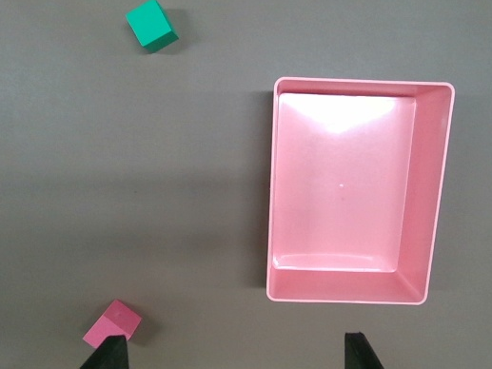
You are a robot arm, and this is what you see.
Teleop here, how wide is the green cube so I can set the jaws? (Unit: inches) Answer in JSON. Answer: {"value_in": 2.0}
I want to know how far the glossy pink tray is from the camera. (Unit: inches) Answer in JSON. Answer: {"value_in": 23.6}
